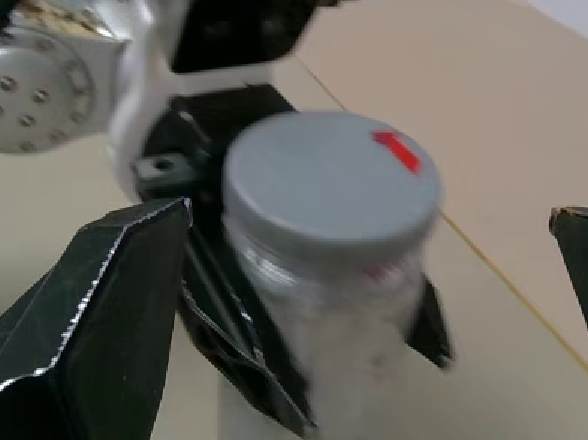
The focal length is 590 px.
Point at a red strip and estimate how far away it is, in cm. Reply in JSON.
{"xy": [388, 138], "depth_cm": 14.9}
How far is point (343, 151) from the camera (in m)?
0.143
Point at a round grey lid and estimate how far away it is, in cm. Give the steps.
Position in the image: (322, 186)
Edges: (225, 172), (439, 201)
Apparent size = √((439 − 225)² + (201 − 172)²) = 216 px
Real size ≈ 4.8 cm
Depth = focal length × real size ÷ apparent size = 590 × 4.8 ÷ 216 = 13.1 cm
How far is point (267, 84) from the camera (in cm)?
19.6
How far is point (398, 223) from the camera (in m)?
0.123
